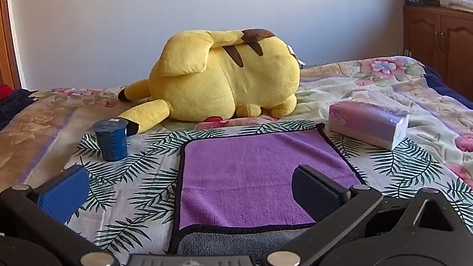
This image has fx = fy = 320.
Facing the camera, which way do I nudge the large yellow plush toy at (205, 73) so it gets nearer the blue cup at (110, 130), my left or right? right
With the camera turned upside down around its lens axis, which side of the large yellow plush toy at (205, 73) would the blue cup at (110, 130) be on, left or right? right
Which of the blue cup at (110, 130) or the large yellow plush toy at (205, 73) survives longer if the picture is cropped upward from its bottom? the large yellow plush toy
